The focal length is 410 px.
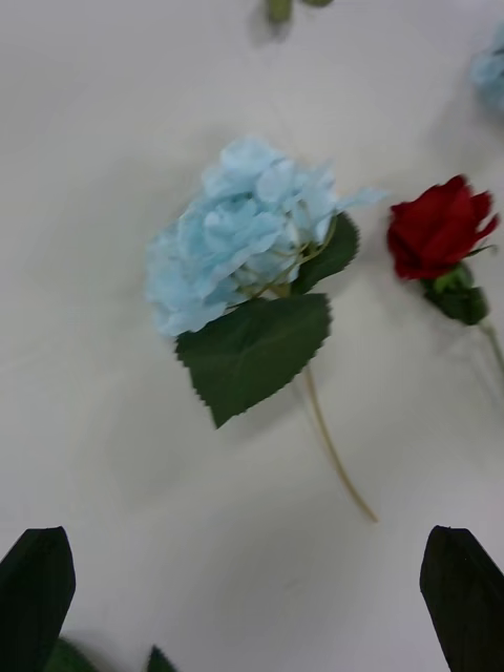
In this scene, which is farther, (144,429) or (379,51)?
(379,51)

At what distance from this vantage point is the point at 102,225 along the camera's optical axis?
28.5 centimetres

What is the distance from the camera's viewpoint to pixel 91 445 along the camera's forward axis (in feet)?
0.871

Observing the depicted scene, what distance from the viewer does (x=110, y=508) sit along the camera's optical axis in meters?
0.265

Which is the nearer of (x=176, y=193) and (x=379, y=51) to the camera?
(x=176, y=193)

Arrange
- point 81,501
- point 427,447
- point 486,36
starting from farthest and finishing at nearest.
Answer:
point 486,36 > point 427,447 > point 81,501

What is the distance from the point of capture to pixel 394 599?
325 mm

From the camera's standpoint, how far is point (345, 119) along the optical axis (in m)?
0.369

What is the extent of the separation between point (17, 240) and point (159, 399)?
0.457ft

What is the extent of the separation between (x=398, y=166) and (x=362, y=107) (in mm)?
63

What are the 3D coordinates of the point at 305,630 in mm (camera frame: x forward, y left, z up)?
(297, -40, -215)

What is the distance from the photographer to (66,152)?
0.930 ft

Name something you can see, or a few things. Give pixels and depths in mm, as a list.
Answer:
- hydrangea (247, 232): 230 mm

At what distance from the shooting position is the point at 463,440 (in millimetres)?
368

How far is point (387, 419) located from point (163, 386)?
0.188m

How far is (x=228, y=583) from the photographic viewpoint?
28.3cm

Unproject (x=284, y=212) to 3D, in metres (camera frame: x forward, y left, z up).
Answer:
(0.240, -0.020, 0.072)

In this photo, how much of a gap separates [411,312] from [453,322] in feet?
0.160
